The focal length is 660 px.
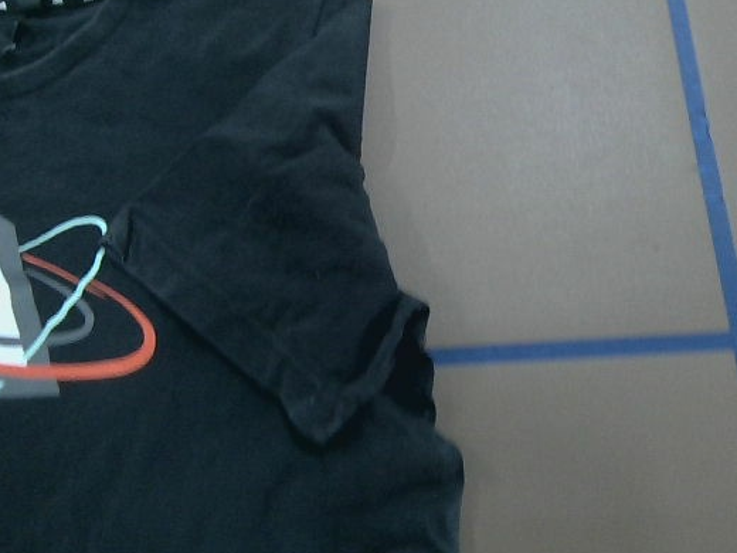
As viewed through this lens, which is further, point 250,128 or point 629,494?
point 250,128

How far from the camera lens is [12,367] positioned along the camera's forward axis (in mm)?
360

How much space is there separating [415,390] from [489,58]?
7.96 inches

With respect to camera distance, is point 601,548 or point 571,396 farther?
point 571,396

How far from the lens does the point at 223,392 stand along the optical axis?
34.2cm

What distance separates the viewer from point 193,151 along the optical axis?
39.4 cm

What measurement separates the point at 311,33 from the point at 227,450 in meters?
0.25

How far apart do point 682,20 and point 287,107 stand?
235mm

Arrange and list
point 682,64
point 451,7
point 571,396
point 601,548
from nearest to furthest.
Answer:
point 601,548
point 571,396
point 682,64
point 451,7

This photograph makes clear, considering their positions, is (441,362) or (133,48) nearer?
(441,362)

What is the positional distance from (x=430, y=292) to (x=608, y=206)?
4.15 inches

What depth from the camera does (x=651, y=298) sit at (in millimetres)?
323

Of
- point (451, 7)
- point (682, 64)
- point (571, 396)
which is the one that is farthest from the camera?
point (451, 7)

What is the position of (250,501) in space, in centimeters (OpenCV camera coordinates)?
(-5.7, 10.9, 32.0)

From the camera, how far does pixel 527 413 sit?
1.032ft

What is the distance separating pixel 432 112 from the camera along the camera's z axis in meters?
0.38

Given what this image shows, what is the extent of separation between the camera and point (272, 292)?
1.157ft

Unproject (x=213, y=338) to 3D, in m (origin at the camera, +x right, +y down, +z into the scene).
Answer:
(-0.082, 0.033, 0.351)

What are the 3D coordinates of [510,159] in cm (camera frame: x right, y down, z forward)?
(7.9, -6.5, 36.2)

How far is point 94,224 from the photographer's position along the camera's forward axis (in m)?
0.39

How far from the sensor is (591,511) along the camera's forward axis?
0.29 metres

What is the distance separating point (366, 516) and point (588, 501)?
0.340ft

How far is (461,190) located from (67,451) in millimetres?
248
